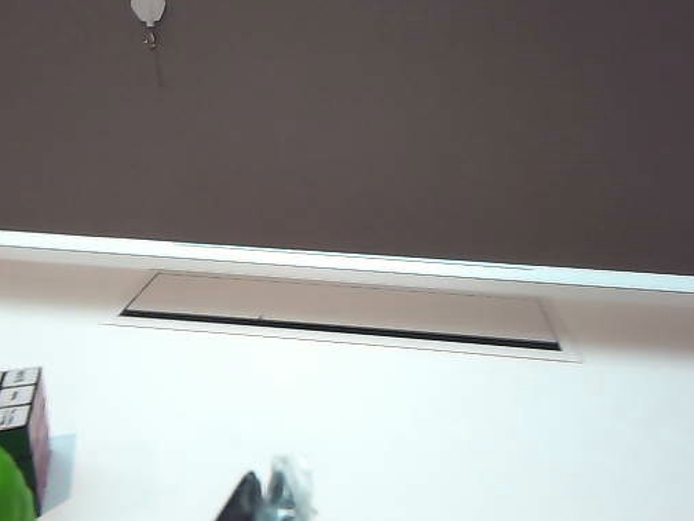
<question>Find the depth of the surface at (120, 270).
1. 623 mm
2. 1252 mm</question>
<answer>1. 623 mm</answer>
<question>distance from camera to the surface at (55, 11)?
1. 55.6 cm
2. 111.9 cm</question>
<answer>1. 55.6 cm</answer>
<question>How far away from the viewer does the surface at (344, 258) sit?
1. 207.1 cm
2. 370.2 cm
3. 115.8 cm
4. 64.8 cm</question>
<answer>4. 64.8 cm</answer>
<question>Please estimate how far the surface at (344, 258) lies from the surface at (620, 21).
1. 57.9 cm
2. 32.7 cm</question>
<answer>2. 32.7 cm</answer>
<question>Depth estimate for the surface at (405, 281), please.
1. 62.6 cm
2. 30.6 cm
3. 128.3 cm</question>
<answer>1. 62.6 cm</answer>
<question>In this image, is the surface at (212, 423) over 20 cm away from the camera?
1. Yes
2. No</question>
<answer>1. Yes</answer>
